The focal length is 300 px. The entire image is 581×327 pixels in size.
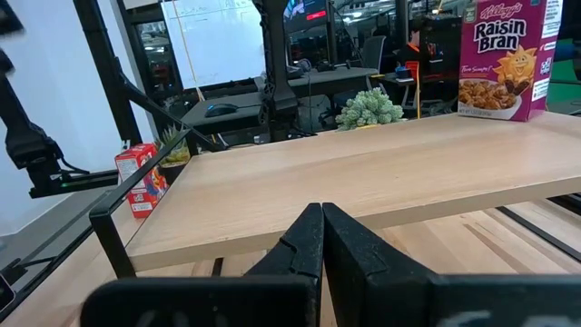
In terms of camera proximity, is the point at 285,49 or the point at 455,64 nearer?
the point at 285,49

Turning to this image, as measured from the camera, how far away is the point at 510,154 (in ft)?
0.75

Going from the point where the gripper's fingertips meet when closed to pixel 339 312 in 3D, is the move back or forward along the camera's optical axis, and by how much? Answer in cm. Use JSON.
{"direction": "back", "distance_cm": 3.1}

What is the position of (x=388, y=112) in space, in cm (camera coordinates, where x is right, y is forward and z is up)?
(19.9, 61.5, 10.8)

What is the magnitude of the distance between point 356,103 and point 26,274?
637mm

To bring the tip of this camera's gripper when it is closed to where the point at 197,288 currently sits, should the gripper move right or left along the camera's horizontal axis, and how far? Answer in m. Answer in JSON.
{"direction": "left", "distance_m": 0.022}

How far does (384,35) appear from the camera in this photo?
3.75 metres

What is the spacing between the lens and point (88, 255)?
1.483 ft

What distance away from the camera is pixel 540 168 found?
20.1 cm

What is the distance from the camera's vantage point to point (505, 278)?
3.6 cm

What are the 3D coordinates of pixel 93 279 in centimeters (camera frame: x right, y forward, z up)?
(-27.4, 39.6, -15.7)

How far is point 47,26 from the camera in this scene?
2310 millimetres

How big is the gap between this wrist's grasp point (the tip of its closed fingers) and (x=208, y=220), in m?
0.12

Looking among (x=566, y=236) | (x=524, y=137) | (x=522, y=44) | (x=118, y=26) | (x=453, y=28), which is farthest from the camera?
(x=118, y=26)

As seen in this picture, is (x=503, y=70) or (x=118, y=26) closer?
(x=503, y=70)

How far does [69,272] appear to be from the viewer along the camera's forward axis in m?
0.42

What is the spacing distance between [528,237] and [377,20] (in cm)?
395.3

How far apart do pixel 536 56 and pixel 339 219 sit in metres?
0.33

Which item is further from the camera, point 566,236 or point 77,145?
point 77,145

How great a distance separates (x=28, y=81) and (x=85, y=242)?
243.0 cm

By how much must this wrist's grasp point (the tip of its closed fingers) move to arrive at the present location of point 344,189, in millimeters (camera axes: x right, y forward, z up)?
(26, 104, 0)

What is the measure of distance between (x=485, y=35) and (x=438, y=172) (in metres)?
0.18

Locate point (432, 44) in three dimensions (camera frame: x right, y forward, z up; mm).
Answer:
(1190, 2503, 1027)

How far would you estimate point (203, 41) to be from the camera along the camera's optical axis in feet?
9.93

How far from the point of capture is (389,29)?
147.27 inches

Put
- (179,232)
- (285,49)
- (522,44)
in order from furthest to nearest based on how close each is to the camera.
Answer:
(285,49)
(522,44)
(179,232)

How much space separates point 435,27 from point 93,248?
2.81 meters
